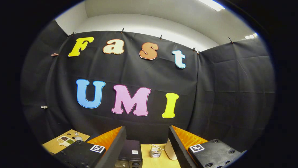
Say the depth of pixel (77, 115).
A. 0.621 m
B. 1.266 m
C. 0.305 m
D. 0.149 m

A.

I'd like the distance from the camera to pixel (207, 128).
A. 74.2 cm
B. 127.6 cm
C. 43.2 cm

A.

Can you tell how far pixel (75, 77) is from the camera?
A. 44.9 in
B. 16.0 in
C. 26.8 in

C.

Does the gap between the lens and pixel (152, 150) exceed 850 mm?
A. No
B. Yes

A.

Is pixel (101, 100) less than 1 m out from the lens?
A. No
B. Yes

B.

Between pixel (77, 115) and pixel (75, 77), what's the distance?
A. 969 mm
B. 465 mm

B.

